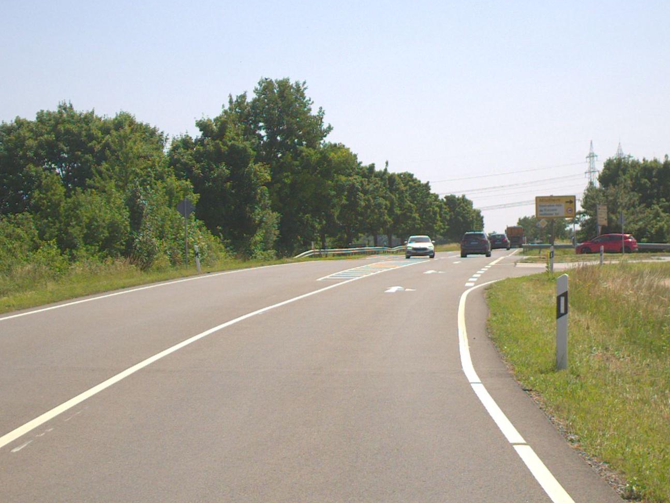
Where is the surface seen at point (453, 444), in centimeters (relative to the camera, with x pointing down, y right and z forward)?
(139, 86, 1289)

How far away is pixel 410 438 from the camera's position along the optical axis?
43.0 feet

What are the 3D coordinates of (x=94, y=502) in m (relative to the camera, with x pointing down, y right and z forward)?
(1.39, -1.34, 9.85)

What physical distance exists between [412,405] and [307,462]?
4.13m

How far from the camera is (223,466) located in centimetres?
1150

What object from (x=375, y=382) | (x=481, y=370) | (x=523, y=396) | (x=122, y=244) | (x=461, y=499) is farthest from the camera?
(x=122, y=244)

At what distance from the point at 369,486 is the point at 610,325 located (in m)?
19.7

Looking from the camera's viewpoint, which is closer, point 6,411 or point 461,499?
point 461,499

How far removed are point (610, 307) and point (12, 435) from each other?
21099mm

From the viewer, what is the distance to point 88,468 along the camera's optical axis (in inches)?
449

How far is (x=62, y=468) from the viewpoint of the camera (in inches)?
447

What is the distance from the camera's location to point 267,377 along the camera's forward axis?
1849 cm

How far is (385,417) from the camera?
14.7 meters

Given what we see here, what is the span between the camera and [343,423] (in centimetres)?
1418

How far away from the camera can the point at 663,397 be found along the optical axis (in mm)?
16347

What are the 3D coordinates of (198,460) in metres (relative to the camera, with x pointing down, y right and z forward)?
(1.38, -0.91, 11.82)

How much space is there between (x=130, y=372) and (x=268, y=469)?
7.83m

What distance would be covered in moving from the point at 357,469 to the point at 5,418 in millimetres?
4076

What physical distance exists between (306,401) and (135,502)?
239 inches

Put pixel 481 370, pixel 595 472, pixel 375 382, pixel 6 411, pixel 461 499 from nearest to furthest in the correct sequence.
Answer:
pixel 461 499
pixel 595 472
pixel 6 411
pixel 375 382
pixel 481 370

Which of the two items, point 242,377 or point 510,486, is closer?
point 510,486

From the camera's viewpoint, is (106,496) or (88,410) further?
(88,410)

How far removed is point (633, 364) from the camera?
21450mm
